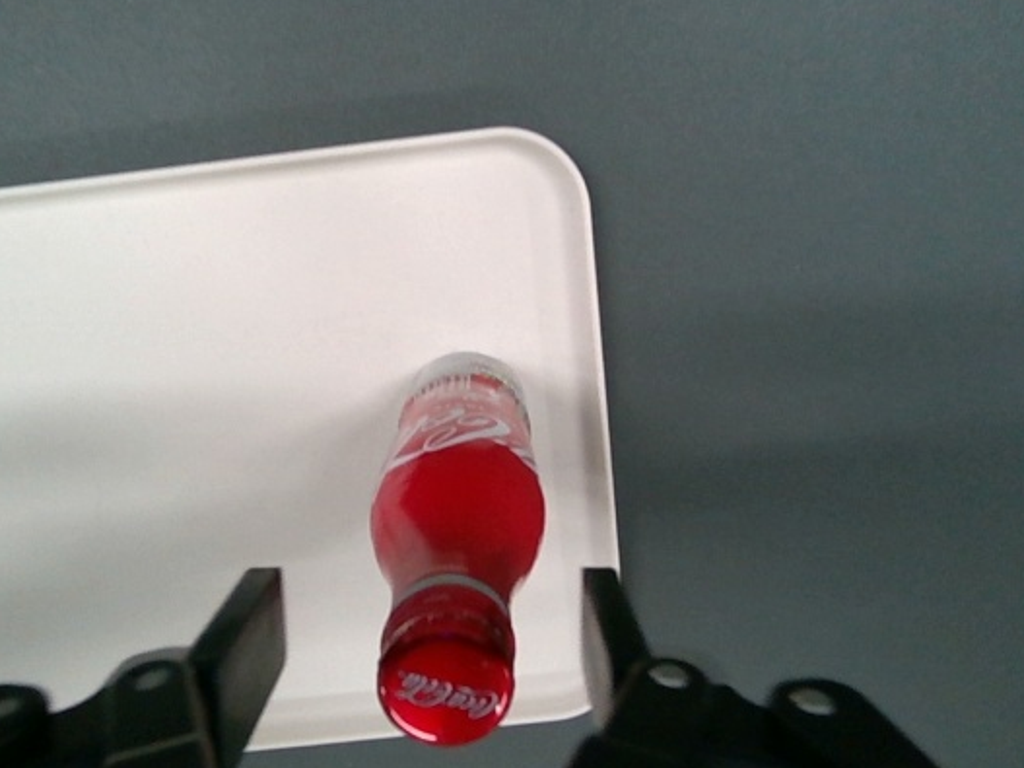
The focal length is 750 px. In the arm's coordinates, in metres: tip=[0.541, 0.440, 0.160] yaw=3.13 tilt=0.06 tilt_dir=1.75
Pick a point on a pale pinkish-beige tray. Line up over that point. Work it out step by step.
Pale pinkish-beige tray: pixel (133, 362)
Spot straight below the gripper: (431, 517)
Error right in the picture ~ -0.133 m
Error up in the picture ~ 0.016 m
Picture right, in the arm's axes = (cos(yaw), sin(yaw)) = (cos(3.13), sin(3.13)) = (-1.000, 0.012)
Picture up, in the arm's axes = (-sin(yaw), cos(yaw)) = (-0.012, -1.000)
Move = error right * picture right + error up * picture up = -0.133 * (-1.000, 0.012) + 0.016 * (-0.012, -1.000) = (0.133, -0.018) m
Target = tip + move = (0.541, 0.440) + (0.133, -0.018) = (0.674, 0.422) m
Length of the move = sqrt(0.133**2 + (-0.018)**2) = 0.134 m
Already lined up (within 0.02 m)? 0.134 >= 0.02, so no
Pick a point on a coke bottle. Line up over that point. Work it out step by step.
Coke bottle: pixel (461, 529)
Spot straight below the gripper: (431, 517)
Error right in the picture ~ 0.008 m
Error up in the picture ~ -0.004 m
Picture right, in the arm's axes = (cos(yaw), sin(yaw)) = (cos(3.13), sin(3.13)) = (-1.000, 0.012)
Picture up, in the arm's axes = (-sin(yaw), cos(yaw)) = (-0.012, -1.000)
Move = error right * picture right + error up * picture up = 0.008 * (-1.000, 0.012) + (-0.004) * (-0.012, -1.000) = (-0.008, 0.004) m
Target = tip + move = (0.541, 0.440) + (-0.008, 0.004) = (0.533, 0.444) m
Length of the move = sqrt((-0.008)**2 + 0.004**2) = 0.009 m
Already lined up (within 0.02 m)? 0.009 < 0.02, so yes
